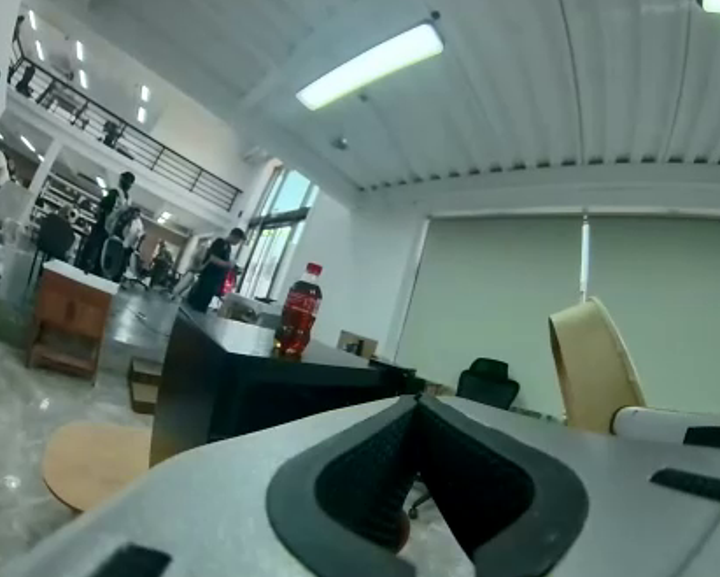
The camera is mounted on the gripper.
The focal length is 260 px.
Q: Which has the larger distance to the camera, the container at x=596, y=365 or the spot at pixel x=326, y=335?
A: spot at pixel x=326, y=335
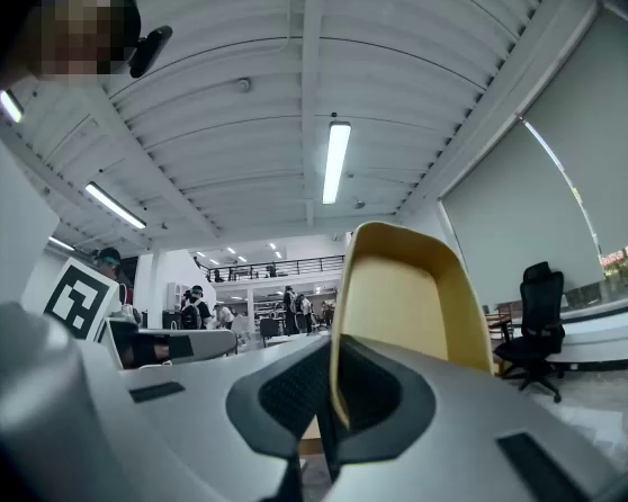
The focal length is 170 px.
Q: Which has the larger distance to the camera, the spot at pixel x=253, y=164 or the spot at pixel x=343, y=217?
A: spot at pixel x=343, y=217
